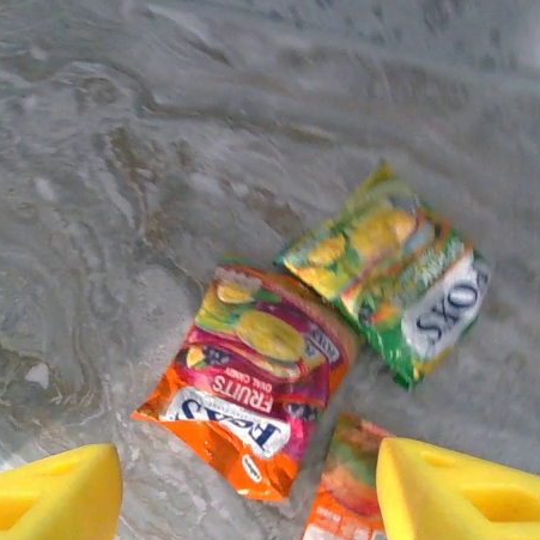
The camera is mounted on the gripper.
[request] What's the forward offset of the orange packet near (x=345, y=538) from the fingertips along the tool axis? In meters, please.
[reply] 0.132 meters
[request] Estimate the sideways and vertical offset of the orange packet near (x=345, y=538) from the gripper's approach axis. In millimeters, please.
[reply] 64 millimeters right / 201 millimeters down
